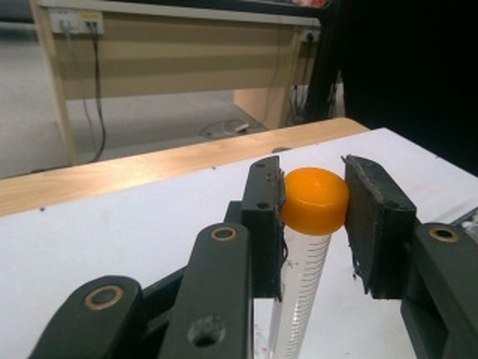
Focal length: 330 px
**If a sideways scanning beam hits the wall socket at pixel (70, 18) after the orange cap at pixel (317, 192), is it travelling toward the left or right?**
Left.

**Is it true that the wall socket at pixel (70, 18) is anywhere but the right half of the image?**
Yes.

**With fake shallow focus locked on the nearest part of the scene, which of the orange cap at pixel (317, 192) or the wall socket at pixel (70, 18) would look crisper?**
The orange cap.

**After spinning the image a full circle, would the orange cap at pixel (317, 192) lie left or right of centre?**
Right.

